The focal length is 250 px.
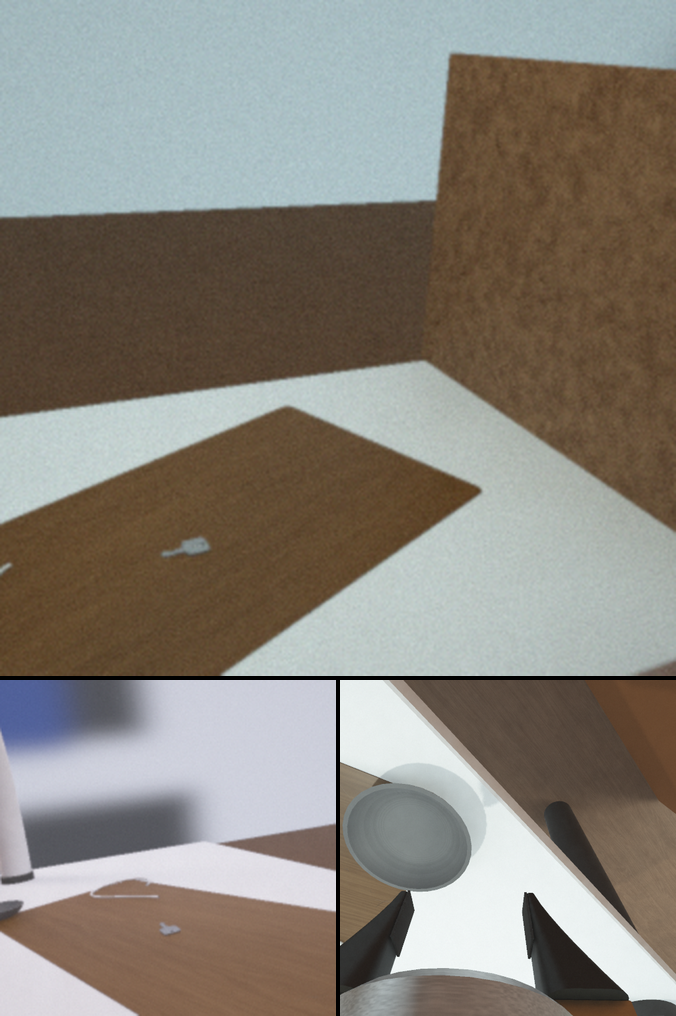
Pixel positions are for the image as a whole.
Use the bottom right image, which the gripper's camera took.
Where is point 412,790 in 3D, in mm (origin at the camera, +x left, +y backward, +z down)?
(57, -147, -35)

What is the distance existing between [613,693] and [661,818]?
49.7 cm

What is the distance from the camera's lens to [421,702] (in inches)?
6.27

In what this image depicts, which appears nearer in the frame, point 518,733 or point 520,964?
point 520,964

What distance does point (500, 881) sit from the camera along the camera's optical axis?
0.217 m

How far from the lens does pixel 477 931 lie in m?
0.254

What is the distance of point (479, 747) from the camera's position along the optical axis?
73.3 cm

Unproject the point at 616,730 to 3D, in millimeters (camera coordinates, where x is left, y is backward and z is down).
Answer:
(-291, -712, -319)

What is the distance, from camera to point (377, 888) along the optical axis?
217mm

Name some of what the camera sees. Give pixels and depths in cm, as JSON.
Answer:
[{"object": "bowl", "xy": [406, 837], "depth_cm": 18.5}]

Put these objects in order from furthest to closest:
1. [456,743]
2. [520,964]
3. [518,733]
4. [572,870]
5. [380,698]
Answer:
1. [518,733]
2. [520,964]
3. [572,870]
4. [456,743]
5. [380,698]

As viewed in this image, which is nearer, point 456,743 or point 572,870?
point 456,743

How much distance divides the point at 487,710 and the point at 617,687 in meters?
0.326

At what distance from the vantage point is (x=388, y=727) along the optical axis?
14.8cm

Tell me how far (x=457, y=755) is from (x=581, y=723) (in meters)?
0.659

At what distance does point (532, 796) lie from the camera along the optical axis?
82.2cm

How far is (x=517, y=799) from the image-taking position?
32.52 inches

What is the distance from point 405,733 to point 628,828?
2.908 feet
